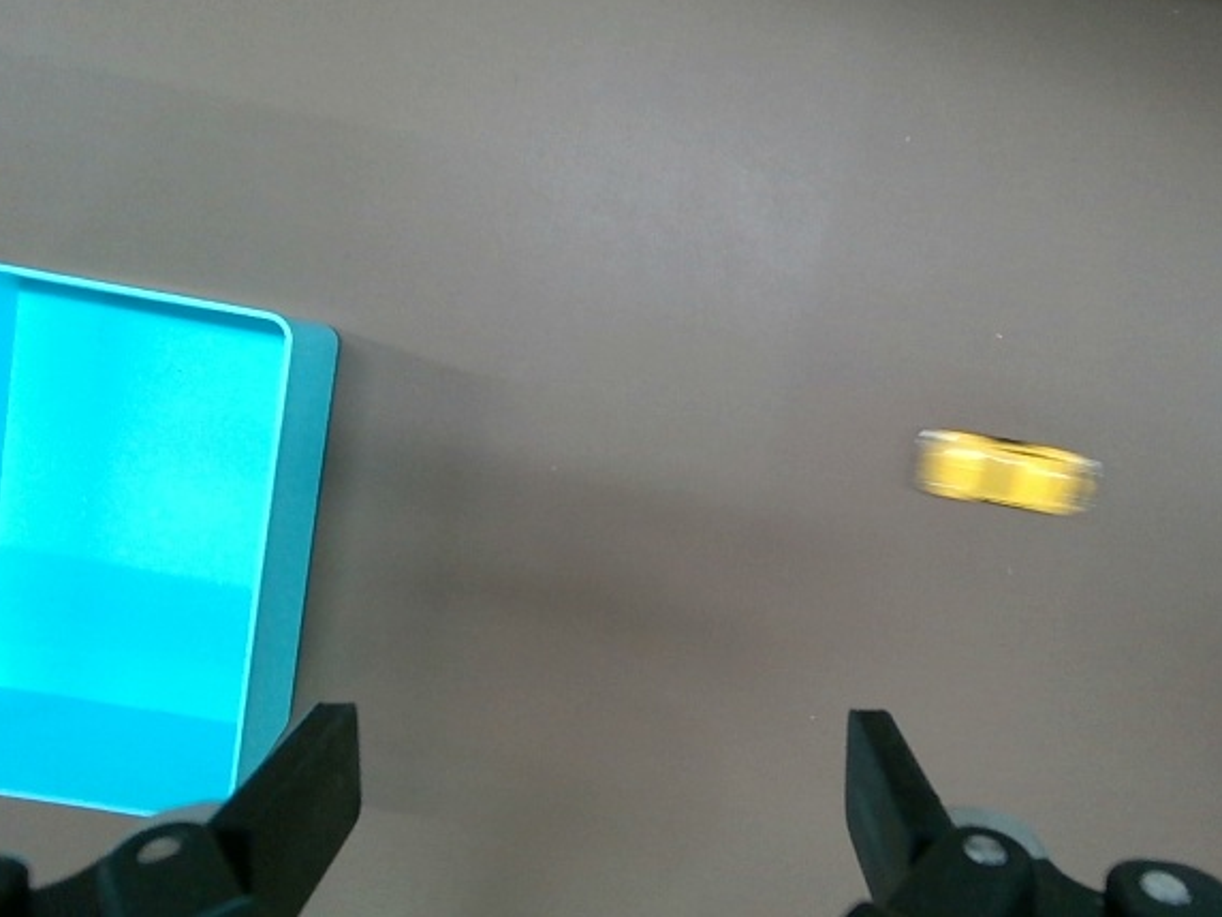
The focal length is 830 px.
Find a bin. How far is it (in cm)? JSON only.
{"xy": [129, 554], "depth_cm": 58.7}
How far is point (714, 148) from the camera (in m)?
0.556
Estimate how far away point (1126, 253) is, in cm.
56.6
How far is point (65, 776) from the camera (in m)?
0.528
